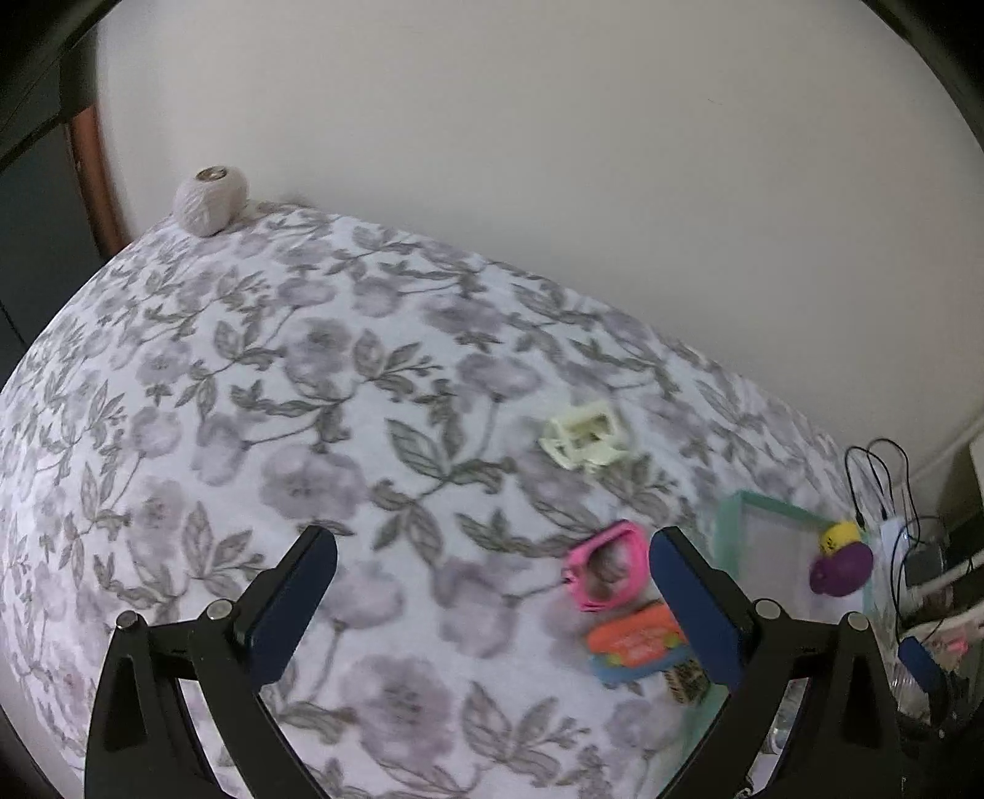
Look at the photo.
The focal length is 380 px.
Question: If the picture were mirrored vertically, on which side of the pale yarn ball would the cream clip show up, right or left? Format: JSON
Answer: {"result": "right"}

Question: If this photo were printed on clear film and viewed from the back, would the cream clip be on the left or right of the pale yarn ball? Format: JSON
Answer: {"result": "left"}

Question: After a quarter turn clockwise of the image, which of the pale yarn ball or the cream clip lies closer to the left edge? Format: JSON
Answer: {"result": "the cream clip"}

